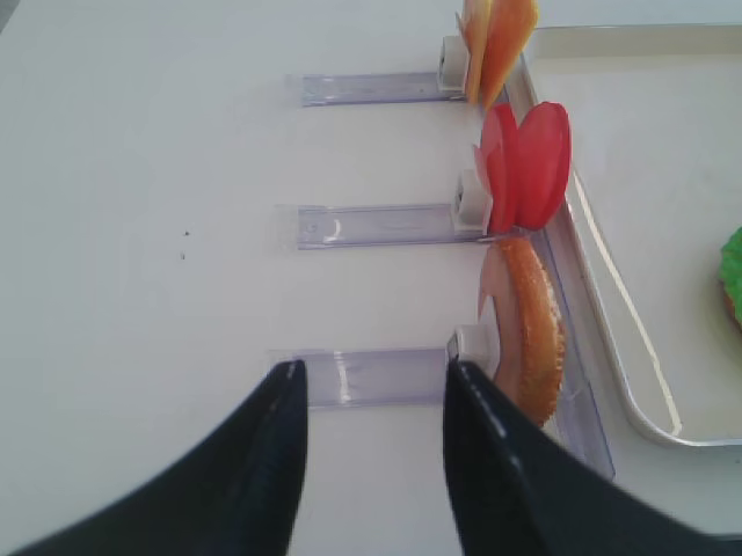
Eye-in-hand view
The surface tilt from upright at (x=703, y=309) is 88 degrees.
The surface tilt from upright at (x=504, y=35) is 6 degrees.
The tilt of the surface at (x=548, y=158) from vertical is 43 degrees.
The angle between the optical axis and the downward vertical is 33 degrees.
